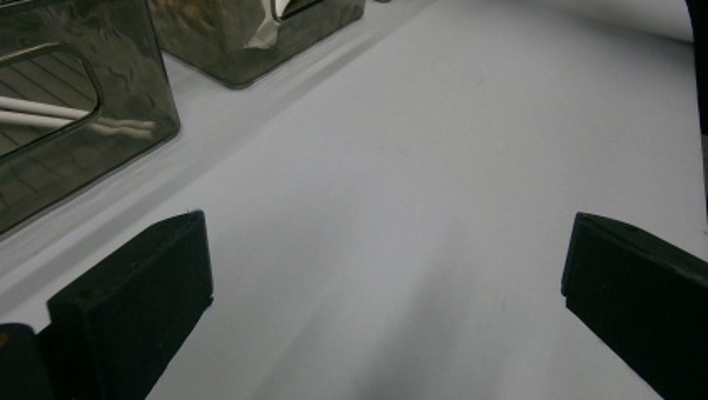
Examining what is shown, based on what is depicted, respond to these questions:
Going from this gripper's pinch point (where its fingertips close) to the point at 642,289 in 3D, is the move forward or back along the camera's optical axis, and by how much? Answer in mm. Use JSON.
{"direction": "back", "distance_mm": 48}

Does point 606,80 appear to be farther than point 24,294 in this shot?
Yes

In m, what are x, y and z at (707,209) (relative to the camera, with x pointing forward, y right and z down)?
(0.207, 0.203, 0.005)

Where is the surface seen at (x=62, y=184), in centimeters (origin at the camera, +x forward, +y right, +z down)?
(15.3, -12.4, -0.7)

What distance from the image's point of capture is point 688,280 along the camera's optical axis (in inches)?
2.38

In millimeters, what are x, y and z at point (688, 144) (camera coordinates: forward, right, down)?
(245, 228, -38)

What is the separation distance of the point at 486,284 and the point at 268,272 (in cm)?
9.5

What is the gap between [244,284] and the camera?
0.14m

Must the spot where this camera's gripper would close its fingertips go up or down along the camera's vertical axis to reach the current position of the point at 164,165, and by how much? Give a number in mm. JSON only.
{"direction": "up", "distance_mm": 24}

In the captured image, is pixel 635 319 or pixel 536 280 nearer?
pixel 635 319

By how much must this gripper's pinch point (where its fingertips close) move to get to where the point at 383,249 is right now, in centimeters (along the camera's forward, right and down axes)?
(5.0, 0.3, 1.5)

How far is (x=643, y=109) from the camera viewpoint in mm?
267

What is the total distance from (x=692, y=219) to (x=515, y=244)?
11.4cm

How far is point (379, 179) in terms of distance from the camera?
190mm

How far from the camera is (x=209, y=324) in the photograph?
0.438 ft

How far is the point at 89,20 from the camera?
13.1 cm

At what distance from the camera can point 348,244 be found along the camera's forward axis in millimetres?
163

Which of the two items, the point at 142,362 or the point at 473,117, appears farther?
the point at 473,117

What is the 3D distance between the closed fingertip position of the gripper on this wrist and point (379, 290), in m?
0.05

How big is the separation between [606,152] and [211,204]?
0.24 metres

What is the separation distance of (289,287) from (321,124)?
0.338 feet

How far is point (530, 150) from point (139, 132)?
216mm

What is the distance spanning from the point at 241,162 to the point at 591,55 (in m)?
0.31

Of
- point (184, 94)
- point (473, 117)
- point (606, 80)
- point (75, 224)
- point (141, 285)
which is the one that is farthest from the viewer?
point (606, 80)

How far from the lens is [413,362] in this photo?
0.441 feet

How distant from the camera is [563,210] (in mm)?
193

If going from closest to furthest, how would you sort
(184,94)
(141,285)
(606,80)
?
(141,285), (184,94), (606,80)
